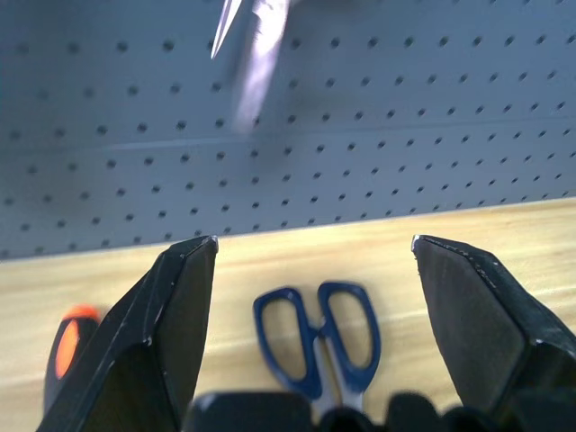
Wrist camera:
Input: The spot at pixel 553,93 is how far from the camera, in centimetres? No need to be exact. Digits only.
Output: 27
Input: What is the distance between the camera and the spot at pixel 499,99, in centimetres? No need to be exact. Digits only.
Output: 26
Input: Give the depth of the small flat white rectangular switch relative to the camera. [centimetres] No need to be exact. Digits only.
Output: small flat white rectangular switch not visible
